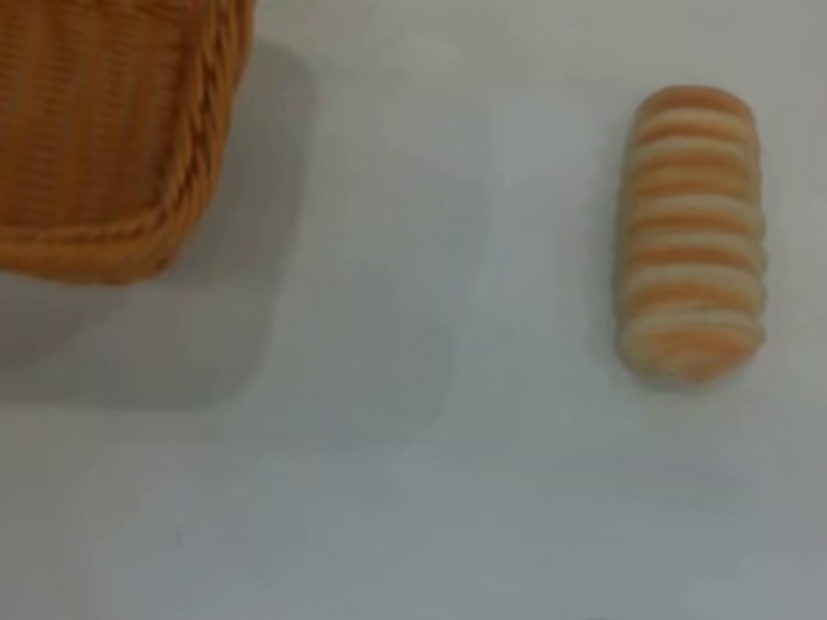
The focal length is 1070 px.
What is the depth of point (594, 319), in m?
0.49
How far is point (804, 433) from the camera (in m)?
0.47
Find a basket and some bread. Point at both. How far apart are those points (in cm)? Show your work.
Basket: at (36, 137), depth ≈ 50.7 cm
Bread: at (693, 225), depth ≈ 46.0 cm
Offset across the image ≈ 29.8 cm
Depth offset = 50.7 - 46.0 = 4.7 cm
Total distance = √(offset across the image² + depth offset²) = √(29.8² + 4.7²) = 30.2 cm
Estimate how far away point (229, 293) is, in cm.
48.9
